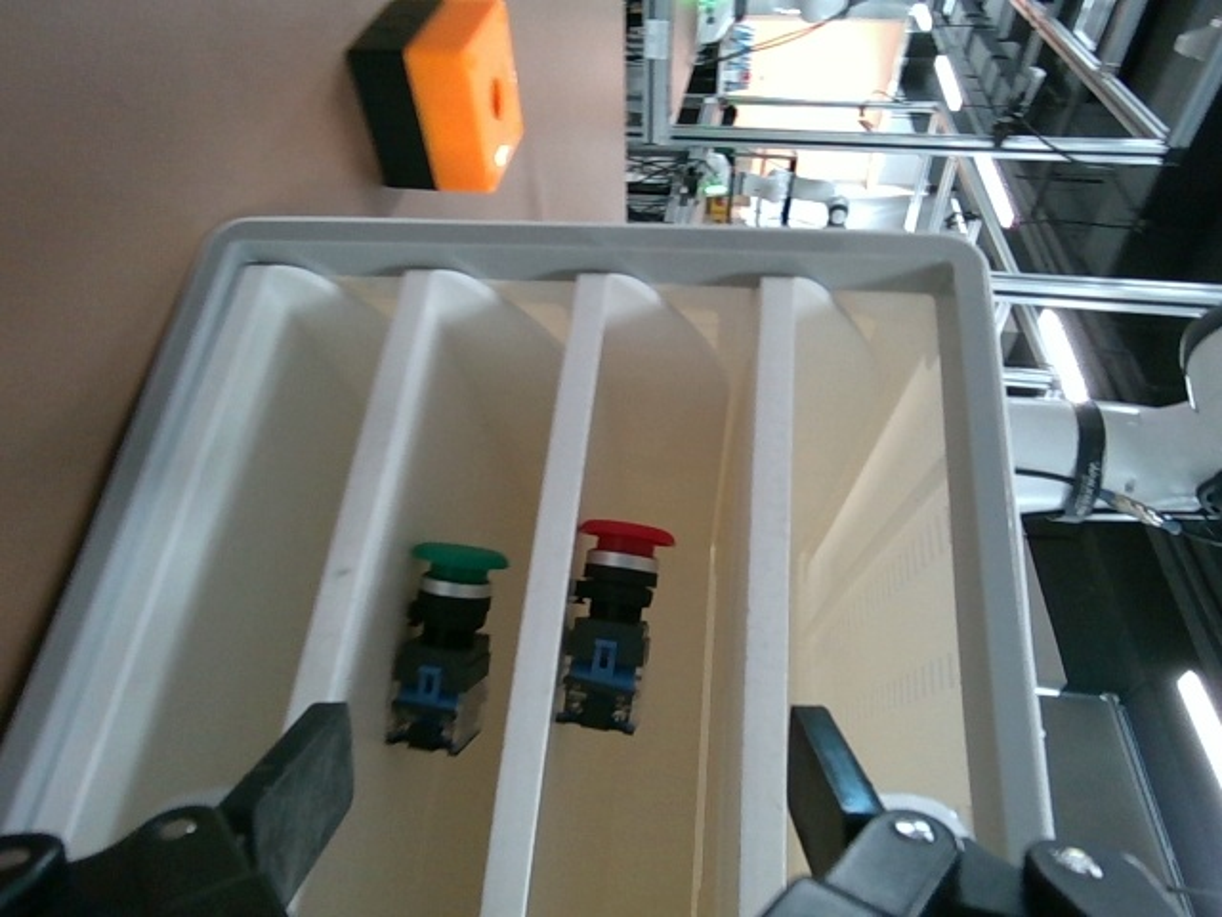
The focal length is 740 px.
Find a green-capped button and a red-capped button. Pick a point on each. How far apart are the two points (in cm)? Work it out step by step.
Green-capped button: pixel (449, 640), depth ≈ 28.8 cm
Red-capped button: pixel (615, 619), depth ≈ 28.4 cm
Offset in the image plane ≈ 6.5 cm
Depth offset = 28.8 - 28.4 = 0.4 cm
Total distance = √(offset in the image plane² + depth offset²) = √(6.5² + 0.4²) = 6.5 cm
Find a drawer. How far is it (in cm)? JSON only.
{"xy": [659, 423], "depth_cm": 36.6}
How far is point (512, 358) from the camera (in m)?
0.323
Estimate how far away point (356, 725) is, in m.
0.248
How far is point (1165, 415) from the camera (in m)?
0.629
